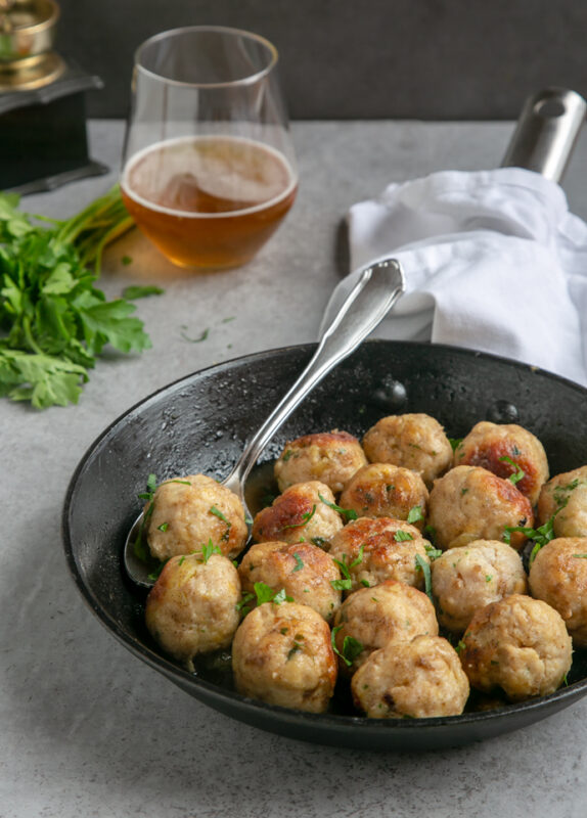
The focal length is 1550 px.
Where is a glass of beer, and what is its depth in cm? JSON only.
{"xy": [207, 146], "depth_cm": 75.2}
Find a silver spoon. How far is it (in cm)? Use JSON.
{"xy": [323, 360], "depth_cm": 65.2}
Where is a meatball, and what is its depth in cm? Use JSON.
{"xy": [194, 605], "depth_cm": 55.0}
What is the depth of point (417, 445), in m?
0.625
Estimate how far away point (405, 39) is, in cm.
94.4
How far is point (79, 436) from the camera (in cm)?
69.3
